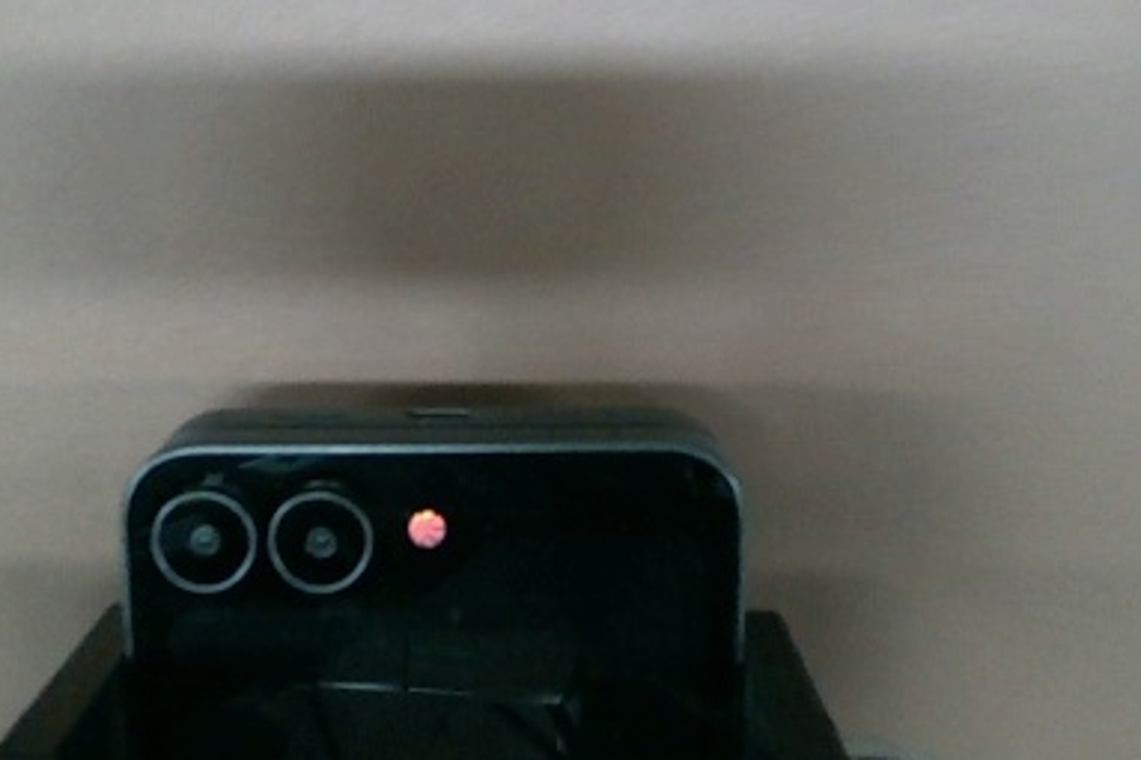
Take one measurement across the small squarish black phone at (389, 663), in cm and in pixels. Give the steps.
Physical span ≈ 7.3 cm
Opposite edges: (132, 663), (740, 663)
Span in pixels = 740 - 132 = 608 px
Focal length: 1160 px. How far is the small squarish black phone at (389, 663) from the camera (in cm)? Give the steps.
Distance = focal length · physical span / span in pixels = 1160 · 7.3 / 608 = 13.9 cm
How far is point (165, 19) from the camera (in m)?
0.152
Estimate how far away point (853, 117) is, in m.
0.152
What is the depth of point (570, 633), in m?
0.138
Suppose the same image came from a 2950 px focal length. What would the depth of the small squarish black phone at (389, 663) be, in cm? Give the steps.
Distance = focal length · physical span / span in pixels = 2950 · 7.3 / 608 = 35.4 cm
